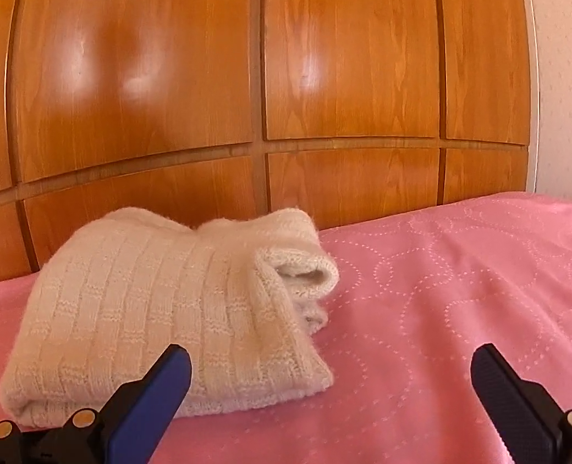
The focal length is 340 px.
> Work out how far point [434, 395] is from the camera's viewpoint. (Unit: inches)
7.2 in
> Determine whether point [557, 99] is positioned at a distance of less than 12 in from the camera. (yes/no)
No
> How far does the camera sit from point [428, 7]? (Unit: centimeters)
53.4 cm
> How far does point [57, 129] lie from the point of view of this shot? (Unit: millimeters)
391 mm
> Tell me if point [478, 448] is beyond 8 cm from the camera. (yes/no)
Yes
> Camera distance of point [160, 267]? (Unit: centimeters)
26.5 cm
